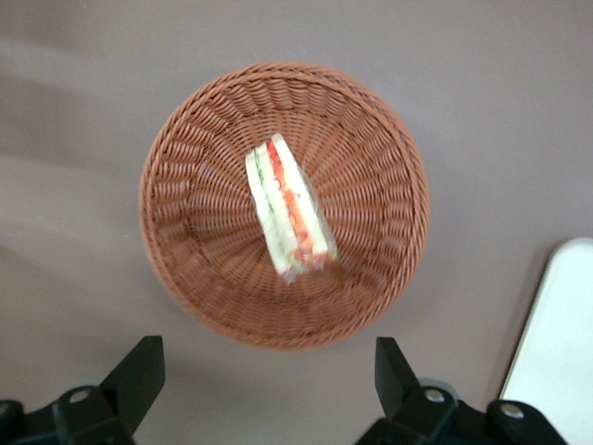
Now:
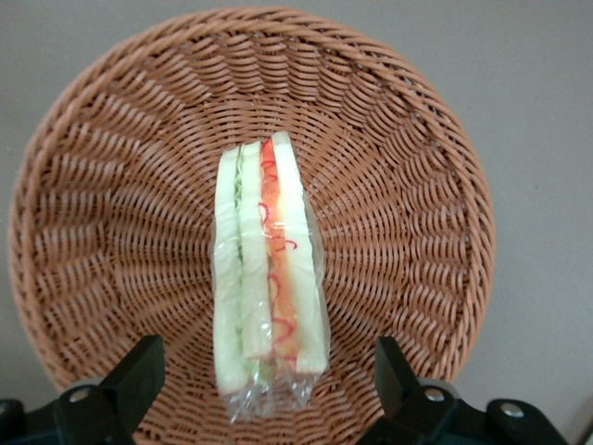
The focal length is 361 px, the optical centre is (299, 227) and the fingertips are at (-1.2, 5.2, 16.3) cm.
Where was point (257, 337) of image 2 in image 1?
[289, 243]
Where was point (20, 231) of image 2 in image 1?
[148, 233]
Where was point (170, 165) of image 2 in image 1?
[216, 173]
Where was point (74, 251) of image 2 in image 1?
[177, 239]
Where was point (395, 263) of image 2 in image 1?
[371, 195]
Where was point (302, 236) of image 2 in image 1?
[302, 189]
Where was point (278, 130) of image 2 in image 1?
[274, 132]
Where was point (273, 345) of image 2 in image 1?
[299, 244]
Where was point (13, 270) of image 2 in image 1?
[150, 255]
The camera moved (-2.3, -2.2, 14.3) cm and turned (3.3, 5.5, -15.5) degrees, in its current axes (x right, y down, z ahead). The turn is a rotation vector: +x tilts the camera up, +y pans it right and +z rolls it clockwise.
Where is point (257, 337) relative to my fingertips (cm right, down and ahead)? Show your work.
Match in image 1: (289, 243)
Lens distortion: small
Without the rotation = (289, 243) rotated by (-3.3, -5.5, 15.5) degrees = (248, 256)
Shift in y = 256 − 337 = -81 px
Pixels from centre = 256 − 227 = 29 px
Depth = (focal length × move down − pixels from centre × move ahead) / shift = (361 × (-2.2) − 29 × 14.3) / (-81) = (-794.2 − 414.7) / (-81) = -1208.9 / (-81) = 14.9 cm
Right of the camera = (x − centre x) × depth / focal length = (257 − 299) × 14.9 / 361 = -1.7 cm
Down from the camera = (y − centre y) × depth / focal length = (337 − 227) × 14.9 / 361 = 4.5 cm
From the fingertips = (right, down, depth) − fingertips = (-1.7, 4.5, 14.9) − (-1.2, 5.2, 16.3) = (-0.5, -0.7, -1.4) cm
If I closed now, would that point be between the fingertips? yes
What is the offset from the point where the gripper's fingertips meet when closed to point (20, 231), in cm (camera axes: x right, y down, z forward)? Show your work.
Match in image 1: (148, 233)
Lens distortion: small
Without the rotation = (148, 233) rotated by (-3.3, -5.5, 15.5) degrees = (107, 207)
Shift in x = 107 − 20 = 87 px
Pixels from centre = 107 − 299 = -192 px
Depth = (focal length × move right − pixels from centre × move ahead) / shift = (361 × (-2.3) − (-192) × 14.3) / 87 = (-830.3 − (-2745.6)) / 87 = 1915.3 / 87 = 22.0 cm
Right of the camera = (x − centre x) × depth / focal length = (20 − 299) × 22.0 / 361 = -17.0 cm
Down from the camera = (y − centre y) × depth / focal length = (231 − 227) × 22.0 / 361 = 0.2 cm
From the fingertips = (right, down, depth) − fingertips = (-17.0, 0.2, 22.0) − (-1.2, 5.2, 16.3) = (-15.8, -5.0, 5.7) cm
If I closed now, would that point be between the fingertips? no
